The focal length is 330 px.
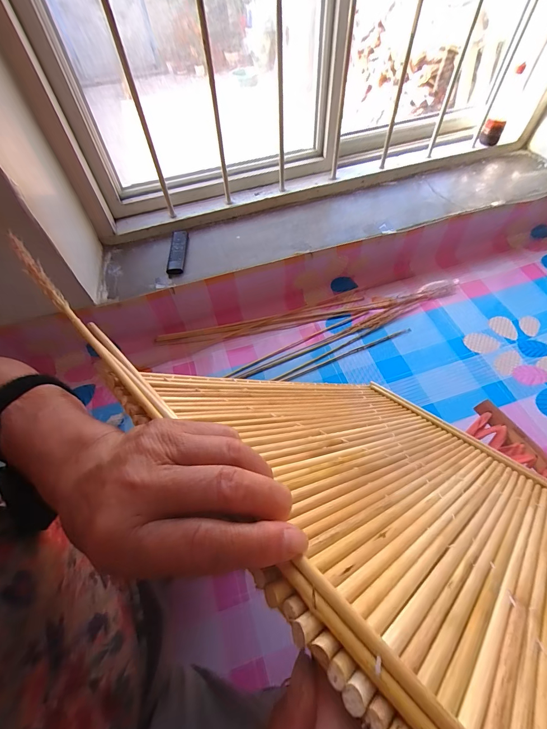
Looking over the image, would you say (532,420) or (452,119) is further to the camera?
(452,119)

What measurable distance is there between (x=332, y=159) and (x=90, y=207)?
0.700m

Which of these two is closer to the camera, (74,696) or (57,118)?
(74,696)

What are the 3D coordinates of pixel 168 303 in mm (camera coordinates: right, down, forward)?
(-274, -158, 865)

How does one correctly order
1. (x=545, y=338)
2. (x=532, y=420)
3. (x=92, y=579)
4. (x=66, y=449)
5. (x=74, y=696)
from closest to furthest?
(x=66, y=449) < (x=74, y=696) < (x=92, y=579) < (x=532, y=420) < (x=545, y=338)

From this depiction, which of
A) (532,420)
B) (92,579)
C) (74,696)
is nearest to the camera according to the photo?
(74,696)

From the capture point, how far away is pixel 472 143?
1.044 meters

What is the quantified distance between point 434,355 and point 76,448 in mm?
878

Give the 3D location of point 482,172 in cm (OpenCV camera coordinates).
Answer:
(68.3, -62.6, 108.5)

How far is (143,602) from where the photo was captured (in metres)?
0.347

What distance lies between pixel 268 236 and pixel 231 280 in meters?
0.173

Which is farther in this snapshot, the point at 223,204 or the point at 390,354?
the point at 223,204

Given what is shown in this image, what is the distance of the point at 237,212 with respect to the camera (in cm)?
101.3

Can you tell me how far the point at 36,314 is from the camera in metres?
0.762

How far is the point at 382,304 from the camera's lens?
971 mm

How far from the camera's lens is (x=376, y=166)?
1.035 meters

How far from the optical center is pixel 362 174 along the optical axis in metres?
1.045

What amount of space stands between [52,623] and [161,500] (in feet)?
0.583

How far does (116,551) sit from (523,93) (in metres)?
1.426

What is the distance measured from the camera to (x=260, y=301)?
0.966 metres

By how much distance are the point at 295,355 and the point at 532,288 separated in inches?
28.32

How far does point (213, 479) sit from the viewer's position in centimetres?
14.3

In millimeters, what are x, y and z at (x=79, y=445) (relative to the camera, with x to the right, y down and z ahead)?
(-115, 48, 197)
